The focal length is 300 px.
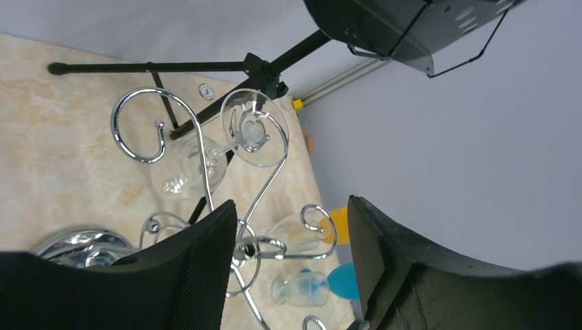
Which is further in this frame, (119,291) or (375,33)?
(375,33)

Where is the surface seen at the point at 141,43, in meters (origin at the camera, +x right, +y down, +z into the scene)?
(-0.275, -0.216, 0.525)

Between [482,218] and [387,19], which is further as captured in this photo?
[482,218]

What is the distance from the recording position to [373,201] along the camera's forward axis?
890 mm

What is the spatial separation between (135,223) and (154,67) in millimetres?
246

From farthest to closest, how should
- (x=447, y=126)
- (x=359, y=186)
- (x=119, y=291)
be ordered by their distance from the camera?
(x=359, y=186) → (x=447, y=126) → (x=119, y=291)

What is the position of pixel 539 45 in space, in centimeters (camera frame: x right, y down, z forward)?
(52.8, -25.8, 63.4)

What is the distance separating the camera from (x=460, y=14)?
33.6 centimetres

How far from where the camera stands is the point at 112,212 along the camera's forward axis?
45.5cm

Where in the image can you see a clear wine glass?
(252, 128)

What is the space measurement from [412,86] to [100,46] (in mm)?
716

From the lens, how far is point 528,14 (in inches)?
25.30

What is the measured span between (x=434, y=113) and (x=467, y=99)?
0.083 m

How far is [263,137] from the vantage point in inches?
10.15

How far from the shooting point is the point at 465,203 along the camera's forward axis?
29.16 inches

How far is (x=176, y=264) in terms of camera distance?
0.232 ft

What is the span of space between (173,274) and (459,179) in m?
0.812

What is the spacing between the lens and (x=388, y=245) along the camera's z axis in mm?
87
